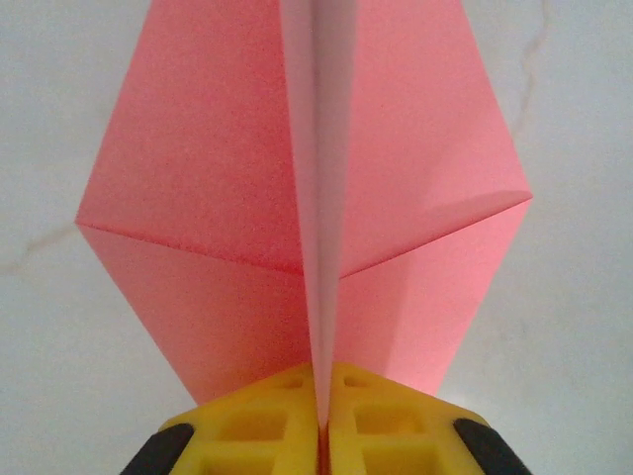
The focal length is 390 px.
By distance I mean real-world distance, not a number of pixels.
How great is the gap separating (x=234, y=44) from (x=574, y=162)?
12.7 cm

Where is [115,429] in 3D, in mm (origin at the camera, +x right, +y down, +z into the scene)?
(-67, 64, 128)

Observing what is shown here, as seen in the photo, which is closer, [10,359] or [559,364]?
[10,359]

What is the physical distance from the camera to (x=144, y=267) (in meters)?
0.082

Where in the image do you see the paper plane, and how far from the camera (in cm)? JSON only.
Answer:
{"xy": [208, 189], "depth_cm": 8.0}

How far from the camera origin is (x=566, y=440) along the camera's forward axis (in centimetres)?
15.2

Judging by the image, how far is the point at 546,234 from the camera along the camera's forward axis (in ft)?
0.464

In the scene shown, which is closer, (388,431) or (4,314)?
(388,431)

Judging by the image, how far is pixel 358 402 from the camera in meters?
0.070

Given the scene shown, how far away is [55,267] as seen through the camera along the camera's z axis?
0.120 m

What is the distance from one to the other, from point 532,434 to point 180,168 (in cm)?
16.0

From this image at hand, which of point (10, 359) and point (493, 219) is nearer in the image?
point (493, 219)

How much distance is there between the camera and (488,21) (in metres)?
0.131

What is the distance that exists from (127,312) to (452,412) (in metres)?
0.103

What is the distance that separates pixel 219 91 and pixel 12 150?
8.2 cm

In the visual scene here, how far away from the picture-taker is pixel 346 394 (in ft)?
0.239

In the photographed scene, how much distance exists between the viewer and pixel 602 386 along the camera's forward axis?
15.1cm

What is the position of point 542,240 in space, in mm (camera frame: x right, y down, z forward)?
(83, 1, 141)
